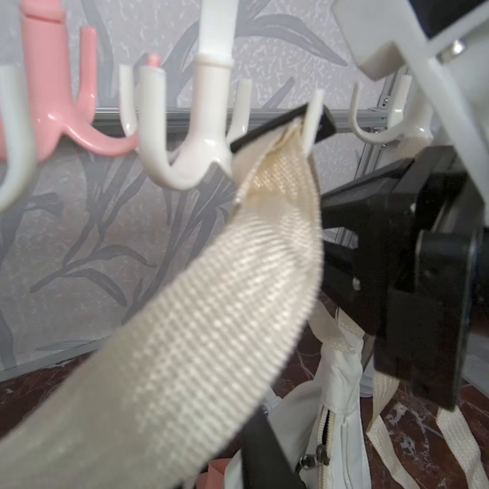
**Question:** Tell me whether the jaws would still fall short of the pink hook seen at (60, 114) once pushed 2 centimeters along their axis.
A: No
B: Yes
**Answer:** B

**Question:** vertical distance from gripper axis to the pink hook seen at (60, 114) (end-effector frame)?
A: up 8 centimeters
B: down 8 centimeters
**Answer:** A

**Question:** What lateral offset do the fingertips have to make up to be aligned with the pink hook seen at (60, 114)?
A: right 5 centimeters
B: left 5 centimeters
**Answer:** B

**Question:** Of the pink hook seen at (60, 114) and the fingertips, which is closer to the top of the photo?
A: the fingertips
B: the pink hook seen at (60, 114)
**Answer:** B

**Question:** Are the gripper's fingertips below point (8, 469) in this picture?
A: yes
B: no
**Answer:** B

